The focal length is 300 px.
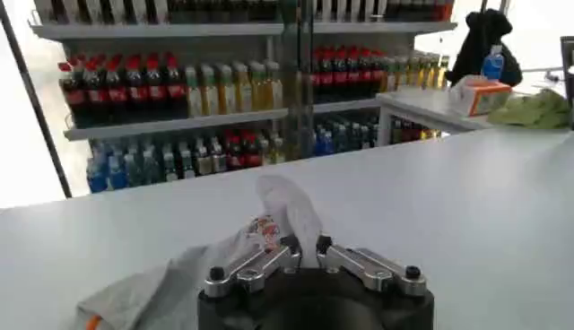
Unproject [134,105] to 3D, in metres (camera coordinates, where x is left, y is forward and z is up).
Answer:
(0.618, 1.182, 0.254)

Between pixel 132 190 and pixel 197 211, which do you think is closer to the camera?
pixel 197 211

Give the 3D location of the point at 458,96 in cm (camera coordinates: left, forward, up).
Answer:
(-59.0, 101.6, 25.0)

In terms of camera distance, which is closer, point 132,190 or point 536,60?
point 132,190

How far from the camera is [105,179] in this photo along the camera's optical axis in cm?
122.9

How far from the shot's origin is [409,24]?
1465 mm

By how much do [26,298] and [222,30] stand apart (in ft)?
3.65

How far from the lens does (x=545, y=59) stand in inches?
90.96

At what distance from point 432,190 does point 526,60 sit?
106.34 inches

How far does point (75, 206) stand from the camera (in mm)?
478

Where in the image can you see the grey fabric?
(289, 211)

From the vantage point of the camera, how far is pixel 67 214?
45.6 cm

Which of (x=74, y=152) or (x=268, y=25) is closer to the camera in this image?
(x=268, y=25)

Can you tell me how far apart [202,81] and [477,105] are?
3.417 feet

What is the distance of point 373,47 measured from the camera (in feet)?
5.95

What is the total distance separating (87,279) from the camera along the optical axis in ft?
1.09

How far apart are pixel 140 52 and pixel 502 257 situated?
1551mm

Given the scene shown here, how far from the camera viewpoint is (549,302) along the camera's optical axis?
29.5 cm
